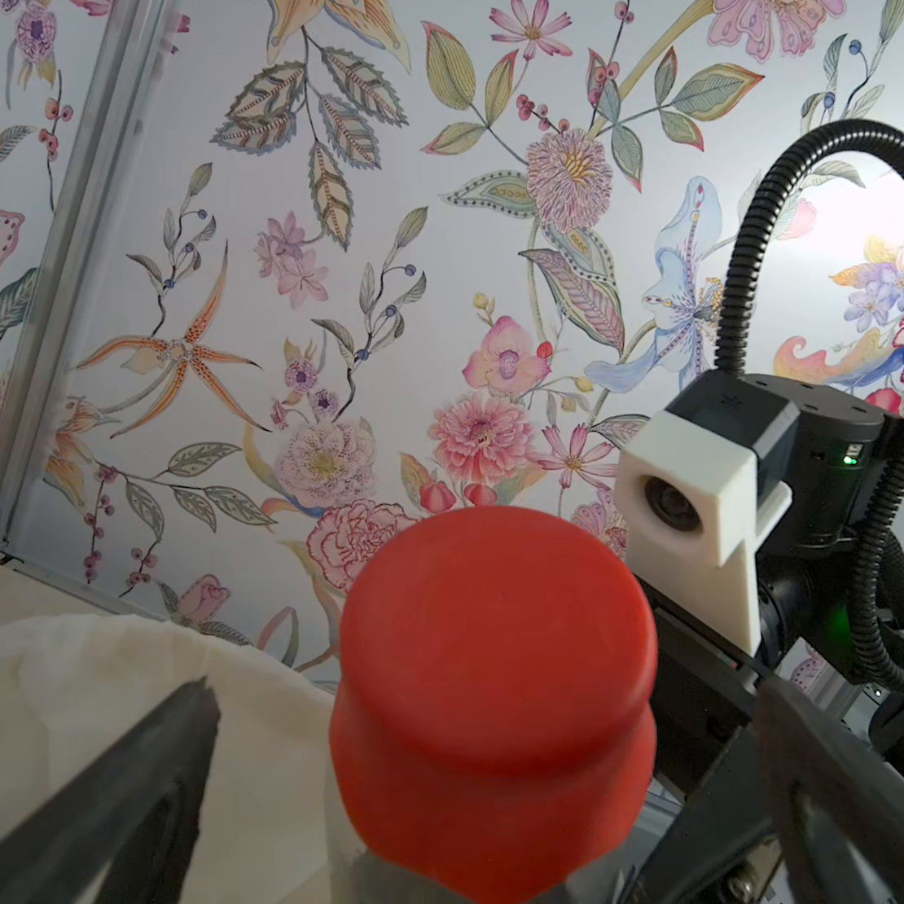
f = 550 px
In the direction the gripper is pointing, how far off is the cap at <497, 629>?
Approximately 1.1 centimeters
State the up/down offset of the cap at <497, 629> from the gripper's pointing line in the gripper frame.
Up: 0.7 centimeters
